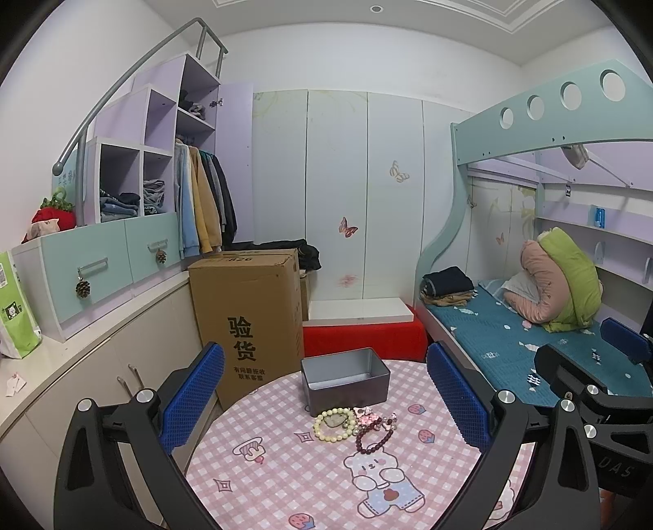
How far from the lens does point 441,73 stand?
53.40 inches

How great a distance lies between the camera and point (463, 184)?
155.3 centimetres

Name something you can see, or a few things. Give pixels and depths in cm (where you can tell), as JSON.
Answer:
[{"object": "pink charm", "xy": [365, 418], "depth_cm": 37.6}, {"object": "open grey tin", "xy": [344, 380]}, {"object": "cardboard box", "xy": [246, 318], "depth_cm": 101.9}, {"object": "dark red bracelet", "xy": [373, 439]}, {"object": "pale bead bracelet", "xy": [335, 425]}, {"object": "pink checked tablecloth", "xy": [285, 481], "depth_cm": 25.8}]

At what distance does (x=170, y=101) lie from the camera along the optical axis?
838mm

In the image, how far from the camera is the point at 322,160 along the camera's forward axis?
154.6cm

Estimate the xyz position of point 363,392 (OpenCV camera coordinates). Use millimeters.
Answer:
(61, 206, 399)

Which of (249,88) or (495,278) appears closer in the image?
(249,88)

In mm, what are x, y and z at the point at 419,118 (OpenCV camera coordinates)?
(649, -1104, 1460)

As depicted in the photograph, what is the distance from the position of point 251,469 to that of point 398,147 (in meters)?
1.79

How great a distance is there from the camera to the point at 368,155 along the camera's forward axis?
1.54 meters

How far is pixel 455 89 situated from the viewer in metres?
1.39

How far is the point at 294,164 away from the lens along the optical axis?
1548mm

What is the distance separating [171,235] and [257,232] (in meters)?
0.71

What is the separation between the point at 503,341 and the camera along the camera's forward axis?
102.9cm

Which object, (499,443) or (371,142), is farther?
(371,142)

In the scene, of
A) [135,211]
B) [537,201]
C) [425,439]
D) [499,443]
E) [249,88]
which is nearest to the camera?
[499,443]

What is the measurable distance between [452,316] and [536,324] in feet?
1.91

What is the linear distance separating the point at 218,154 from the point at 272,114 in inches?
17.88
